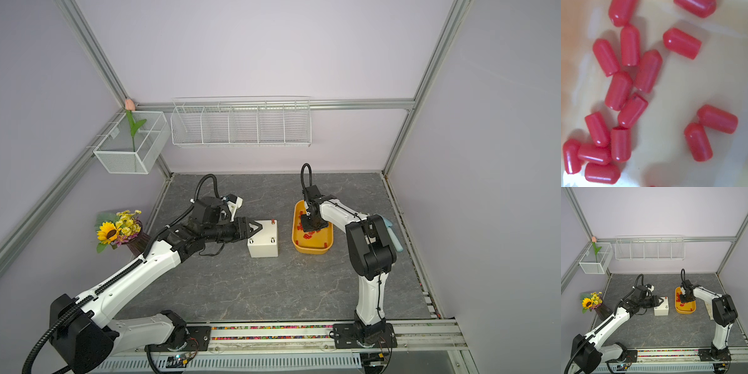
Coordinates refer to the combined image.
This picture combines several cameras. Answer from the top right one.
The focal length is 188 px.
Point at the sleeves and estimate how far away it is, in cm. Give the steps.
Location: (619, 86)
Opposite edges: (609, 87), (629, 94)
Size in pixels = √((629 − 609)² + (94 − 87)²) = 21 px
True size ≈ 1.1 cm
Depth = focal length × true size / size in pixels = 188 × 1.1 / 21 = 9.8 cm
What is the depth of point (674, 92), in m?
0.100
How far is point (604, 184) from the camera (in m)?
0.114
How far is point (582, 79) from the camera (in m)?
0.104
